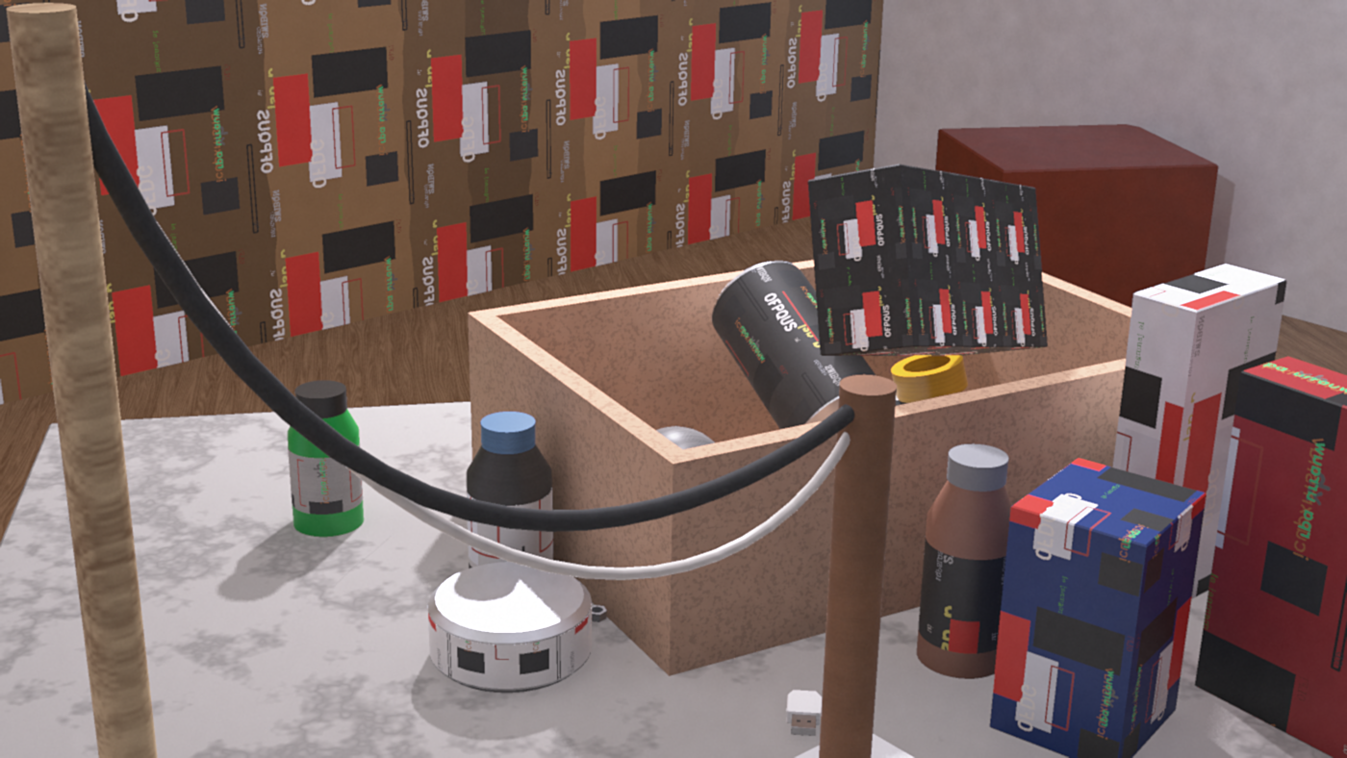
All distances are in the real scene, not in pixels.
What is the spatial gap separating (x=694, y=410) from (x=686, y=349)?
0.04 m

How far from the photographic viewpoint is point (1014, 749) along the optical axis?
80.7cm

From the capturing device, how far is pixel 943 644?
86.5cm

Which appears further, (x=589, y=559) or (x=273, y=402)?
(x=589, y=559)

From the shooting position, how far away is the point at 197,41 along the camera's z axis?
317.9cm

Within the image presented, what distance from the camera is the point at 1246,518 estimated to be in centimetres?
81.7

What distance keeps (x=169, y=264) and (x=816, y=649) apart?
527 millimetres

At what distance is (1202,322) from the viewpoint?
0.87 meters

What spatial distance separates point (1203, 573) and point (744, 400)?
0.33 meters

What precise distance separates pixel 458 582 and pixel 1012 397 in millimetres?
319

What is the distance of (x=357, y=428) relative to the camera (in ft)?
3.30

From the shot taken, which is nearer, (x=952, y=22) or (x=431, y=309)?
(x=431, y=309)

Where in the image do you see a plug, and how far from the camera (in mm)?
(803,712), 822 mm

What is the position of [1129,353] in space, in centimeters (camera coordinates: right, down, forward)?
(24.6, -1.4, 90.4)

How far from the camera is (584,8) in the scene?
12.362ft

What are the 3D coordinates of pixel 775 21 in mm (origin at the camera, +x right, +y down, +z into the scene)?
(256, -893, 4178)

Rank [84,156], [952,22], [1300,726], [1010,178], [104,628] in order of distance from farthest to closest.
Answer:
[952,22]
[1010,178]
[1300,726]
[104,628]
[84,156]

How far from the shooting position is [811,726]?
2.663 feet
